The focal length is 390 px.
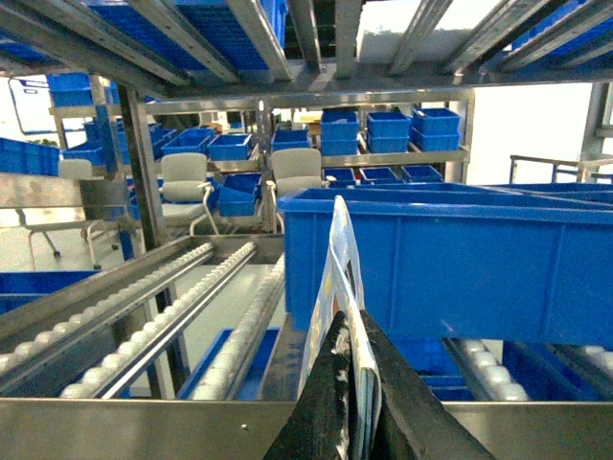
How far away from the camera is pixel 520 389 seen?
0.41 meters

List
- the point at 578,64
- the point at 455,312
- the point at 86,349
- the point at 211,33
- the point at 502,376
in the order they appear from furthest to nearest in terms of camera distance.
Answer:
the point at 578,64 > the point at 211,33 > the point at 86,349 > the point at 455,312 > the point at 502,376

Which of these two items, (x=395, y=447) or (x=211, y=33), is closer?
(x=395, y=447)

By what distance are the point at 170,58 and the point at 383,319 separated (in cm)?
83.1

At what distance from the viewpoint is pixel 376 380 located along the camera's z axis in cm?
7.3

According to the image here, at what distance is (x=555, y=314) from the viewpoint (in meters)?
0.49

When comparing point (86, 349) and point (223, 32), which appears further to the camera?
point (223, 32)

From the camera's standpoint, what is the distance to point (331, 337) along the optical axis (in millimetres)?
83

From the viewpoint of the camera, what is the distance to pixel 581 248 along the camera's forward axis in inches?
18.28

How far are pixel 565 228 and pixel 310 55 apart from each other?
2.419ft

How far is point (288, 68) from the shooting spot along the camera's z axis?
3.374 feet

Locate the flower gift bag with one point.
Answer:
[337,288]

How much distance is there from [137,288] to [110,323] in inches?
5.09

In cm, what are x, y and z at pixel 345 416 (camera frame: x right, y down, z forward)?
(0.5, 3.0, 6.5)

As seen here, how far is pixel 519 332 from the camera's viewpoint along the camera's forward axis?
0.50 metres

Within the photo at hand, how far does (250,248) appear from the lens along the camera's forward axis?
121.3cm

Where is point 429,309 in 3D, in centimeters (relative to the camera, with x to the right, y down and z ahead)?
(14.9, 9.2, 50.3)

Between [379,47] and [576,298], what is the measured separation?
0.69 metres
